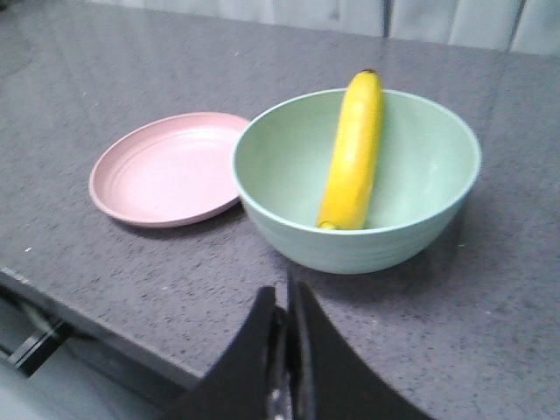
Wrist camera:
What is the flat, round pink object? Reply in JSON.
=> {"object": "plate"}
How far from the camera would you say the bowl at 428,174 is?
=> ~0.396 metres
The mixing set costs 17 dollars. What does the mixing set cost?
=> The mixing set costs 17 dollars.
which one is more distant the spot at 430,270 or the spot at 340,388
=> the spot at 430,270
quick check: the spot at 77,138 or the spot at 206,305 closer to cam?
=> the spot at 206,305
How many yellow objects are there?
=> There is one yellow object.
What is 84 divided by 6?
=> 84 divided by 6 is 14.
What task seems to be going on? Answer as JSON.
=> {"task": "moving a long yellow item into or out of a green bowl"}
